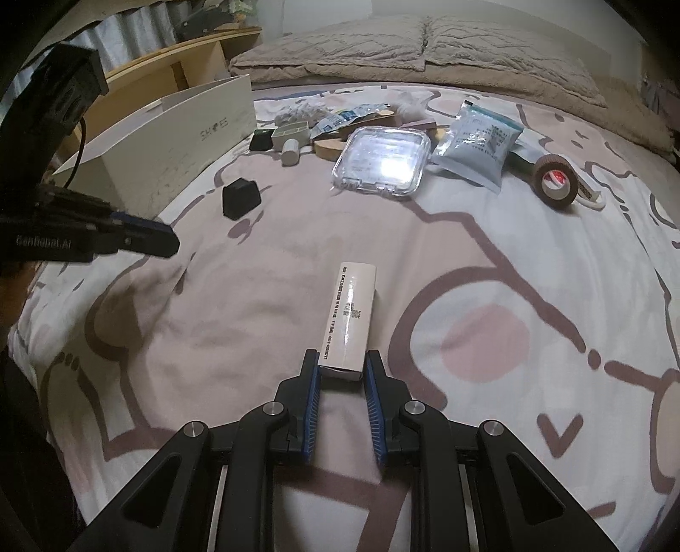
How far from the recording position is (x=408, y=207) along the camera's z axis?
7.05 inches

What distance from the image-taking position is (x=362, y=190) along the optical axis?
0.20 m

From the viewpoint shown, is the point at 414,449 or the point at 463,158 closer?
the point at 414,449

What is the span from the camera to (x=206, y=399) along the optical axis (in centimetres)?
10.8

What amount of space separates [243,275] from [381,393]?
11.4 centimetres

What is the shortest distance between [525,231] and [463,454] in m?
0.16

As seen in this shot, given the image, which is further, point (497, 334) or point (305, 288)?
point (305, 288)

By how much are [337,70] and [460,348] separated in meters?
0.90

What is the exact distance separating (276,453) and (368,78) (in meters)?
0.92

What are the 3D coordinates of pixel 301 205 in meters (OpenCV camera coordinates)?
(-0.032, -0.068, 0.198)

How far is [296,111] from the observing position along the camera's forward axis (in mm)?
314

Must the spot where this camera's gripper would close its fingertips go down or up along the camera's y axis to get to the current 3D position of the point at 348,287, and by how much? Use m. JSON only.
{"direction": "up", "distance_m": 0.039}

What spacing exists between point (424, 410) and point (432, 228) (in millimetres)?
123

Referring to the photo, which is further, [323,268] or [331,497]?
[323,268]

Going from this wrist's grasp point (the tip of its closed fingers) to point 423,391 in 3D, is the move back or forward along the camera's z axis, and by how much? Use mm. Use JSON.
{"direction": "back", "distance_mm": 26}

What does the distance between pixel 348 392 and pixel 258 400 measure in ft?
0.13

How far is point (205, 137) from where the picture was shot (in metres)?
0.29

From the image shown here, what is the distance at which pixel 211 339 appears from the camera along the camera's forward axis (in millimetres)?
131

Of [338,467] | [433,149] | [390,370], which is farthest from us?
[433,149]

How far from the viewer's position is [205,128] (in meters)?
0.28

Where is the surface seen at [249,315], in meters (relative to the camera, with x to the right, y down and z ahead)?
(-0.051, 0.013, 0.138)

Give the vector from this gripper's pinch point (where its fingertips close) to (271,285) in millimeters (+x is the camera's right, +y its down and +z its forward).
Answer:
(-42, -41, 20)

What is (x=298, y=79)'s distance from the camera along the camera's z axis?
66.8 centimetres

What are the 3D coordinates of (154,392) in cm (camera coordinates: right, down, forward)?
(-10.5, 5.6, 11.1)

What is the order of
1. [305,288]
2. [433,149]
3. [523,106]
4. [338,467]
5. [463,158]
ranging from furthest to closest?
[523,106]
[433,149]
[463,158]
[305,288]
[338,467]

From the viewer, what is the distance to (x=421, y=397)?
102 mm

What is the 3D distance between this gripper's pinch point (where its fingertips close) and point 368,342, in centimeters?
2.0
